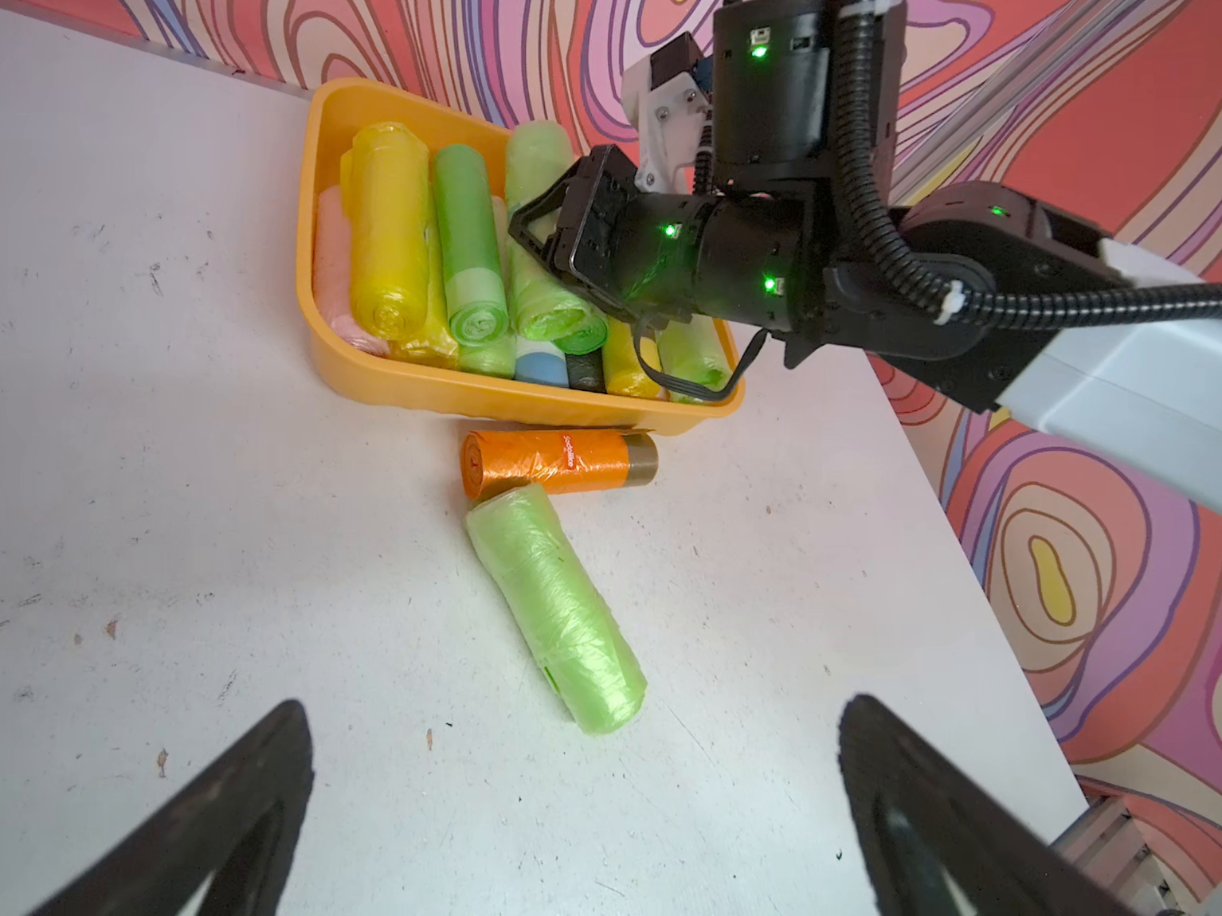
Query: Distance of the table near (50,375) from the lens?
Result: about 28.7 centimetres
Query: What size is the orange roll near (548,460) along its longest edge?
Result: about 15.0 centimetres
Query: Find the real distance, not the image one, between the table and the orange roll near (548,460).
Result: about 28.1 centimetres
Query: closer one? the orange roll near (548,460) / the loose green roll near (556,614)
Result: the loose green roll
